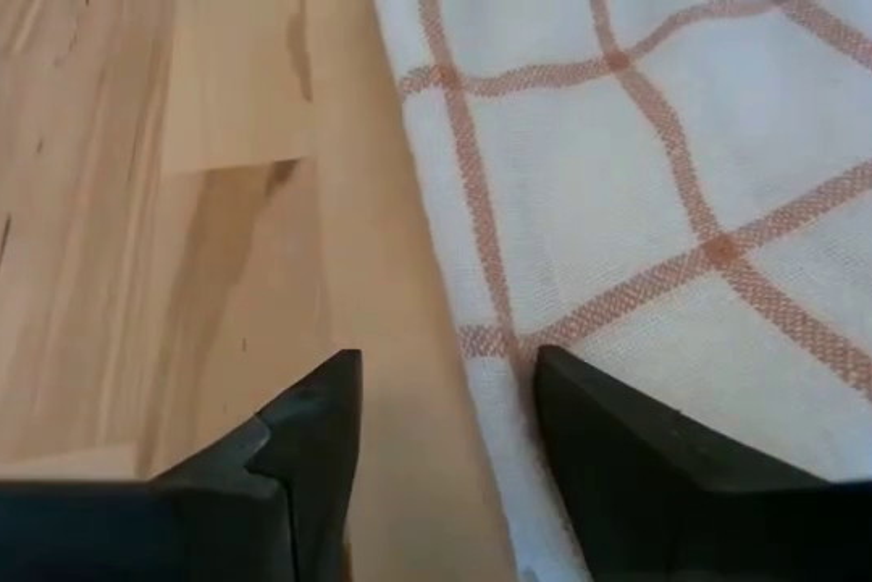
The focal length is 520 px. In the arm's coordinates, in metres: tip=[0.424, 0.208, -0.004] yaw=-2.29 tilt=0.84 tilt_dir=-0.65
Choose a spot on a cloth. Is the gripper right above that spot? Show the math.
Cloth: at (667, 144)
Where the gripper would land: (450, 385)
Offset right in the picture ≈ 0.055 m
Offset up in the picture ≈ 0.057 m
Picture right, in the arm's axes = (cos(yaw), sin(yaw)) = (cos(-2.29), sin(-2.29)) = (-0.659, -0.752)
Picture up, in the arm's axes = (-sin(yaw), cos(yaw)) = (0.752, -0.659)
Move = offset right × picture right + offset up × picture up = 0.055 × (-0.659, -0.752) + 0.057 × (0.752, -0.659) = (0.007, -0.079) m
Goal = tip + move = (0.424, 0.208) + (0.007, -0.079) = (0.431, 0.129) m
Length of the move = √(0.007² + (-0.079)²) = 0.079 m
Lined up (within 0.02 m)? 0.079 ≥ 0.02, so no
